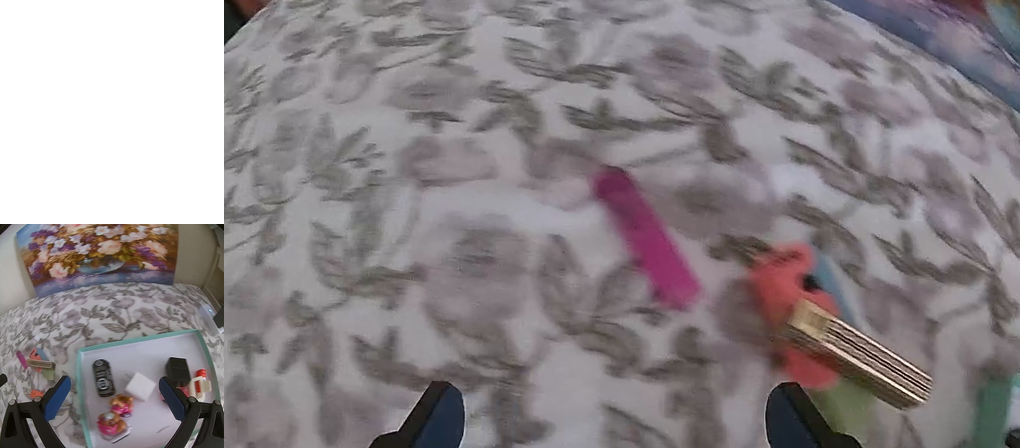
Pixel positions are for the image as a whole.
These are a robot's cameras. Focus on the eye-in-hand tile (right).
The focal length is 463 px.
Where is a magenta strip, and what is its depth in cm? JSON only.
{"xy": [643, 239], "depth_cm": 23.4}
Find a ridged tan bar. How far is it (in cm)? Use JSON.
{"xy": [858, 351], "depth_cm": 17.7}
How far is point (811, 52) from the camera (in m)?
0.30
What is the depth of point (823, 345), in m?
0.18
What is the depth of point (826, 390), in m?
0.20
